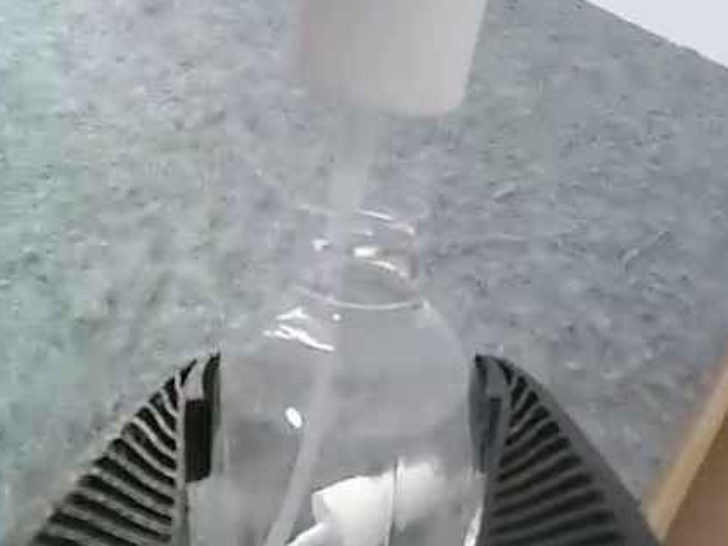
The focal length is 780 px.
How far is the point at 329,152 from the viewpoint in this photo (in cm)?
35.8

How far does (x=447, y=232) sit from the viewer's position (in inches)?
13.04

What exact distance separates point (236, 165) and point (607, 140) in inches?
7.26

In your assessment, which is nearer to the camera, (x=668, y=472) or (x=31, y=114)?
(x=668, y=472)

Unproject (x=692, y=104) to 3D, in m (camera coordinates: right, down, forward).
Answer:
(0.178, -0.091, 0.414)

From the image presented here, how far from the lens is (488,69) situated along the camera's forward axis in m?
0.42

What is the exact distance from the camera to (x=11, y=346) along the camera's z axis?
0.908ft

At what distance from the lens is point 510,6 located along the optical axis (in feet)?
1.52

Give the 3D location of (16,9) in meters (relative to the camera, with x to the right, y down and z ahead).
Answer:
(-0.187, -0.142, 0.416)

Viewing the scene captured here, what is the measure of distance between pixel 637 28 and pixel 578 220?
0.609 feet

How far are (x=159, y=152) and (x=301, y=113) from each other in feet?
0.23

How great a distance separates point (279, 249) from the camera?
0.32 m

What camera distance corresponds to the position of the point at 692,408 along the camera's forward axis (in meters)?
0.28

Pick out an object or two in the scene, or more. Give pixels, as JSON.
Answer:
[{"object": "clear plastic bottle", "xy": [331, 375]}]

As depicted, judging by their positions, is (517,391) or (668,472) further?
(668,472)

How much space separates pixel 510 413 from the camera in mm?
113

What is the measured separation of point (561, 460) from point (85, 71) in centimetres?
35.1

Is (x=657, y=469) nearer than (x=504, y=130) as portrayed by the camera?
Yes
